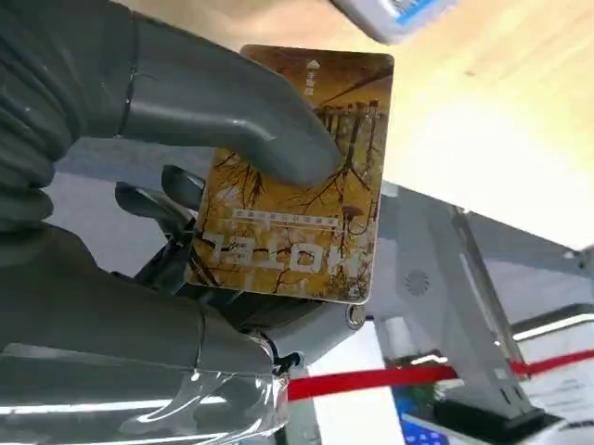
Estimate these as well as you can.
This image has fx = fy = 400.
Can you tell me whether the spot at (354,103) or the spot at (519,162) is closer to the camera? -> the spot at (354,103)
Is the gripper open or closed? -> The gripper is closed on a card.
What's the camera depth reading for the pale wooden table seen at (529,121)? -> 8.6 in
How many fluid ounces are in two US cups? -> 16 fluid ounces
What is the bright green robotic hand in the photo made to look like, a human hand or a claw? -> The robotic fingers are dark grey or black, not bright green.
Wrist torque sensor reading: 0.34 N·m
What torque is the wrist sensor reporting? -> 0.34 N·m
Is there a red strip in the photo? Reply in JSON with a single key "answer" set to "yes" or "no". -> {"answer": "yes"}
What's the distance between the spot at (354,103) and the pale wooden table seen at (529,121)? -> 5.9 in
